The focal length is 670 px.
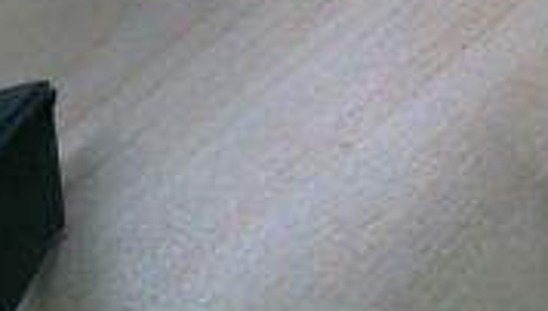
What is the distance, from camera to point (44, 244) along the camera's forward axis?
0.307 feet

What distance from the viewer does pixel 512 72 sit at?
0.117 meters

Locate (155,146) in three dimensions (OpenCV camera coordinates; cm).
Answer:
(-2.0, -0.2, 11.0)

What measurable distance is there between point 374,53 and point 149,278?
5.4 centimetres

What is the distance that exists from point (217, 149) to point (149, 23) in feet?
0.091

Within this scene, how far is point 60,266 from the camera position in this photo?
0.102 m

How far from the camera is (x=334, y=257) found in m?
0.104

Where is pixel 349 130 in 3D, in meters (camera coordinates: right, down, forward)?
(0.012, -0.004, 0.112)

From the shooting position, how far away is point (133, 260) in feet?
0.338

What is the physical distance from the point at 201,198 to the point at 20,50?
0.140 feet

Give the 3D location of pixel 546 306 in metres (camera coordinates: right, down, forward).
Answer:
(0.040, 0.022, 0.102)

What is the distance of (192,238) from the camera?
0.343 ft

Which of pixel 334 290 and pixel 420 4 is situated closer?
pixel 334 290

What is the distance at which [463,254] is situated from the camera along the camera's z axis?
105 mm

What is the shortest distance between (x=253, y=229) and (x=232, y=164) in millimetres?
11

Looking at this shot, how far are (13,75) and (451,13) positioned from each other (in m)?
0.079

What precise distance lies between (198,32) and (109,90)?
0.019 meters

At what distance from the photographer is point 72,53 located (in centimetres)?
11.6

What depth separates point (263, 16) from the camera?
0.120 meters
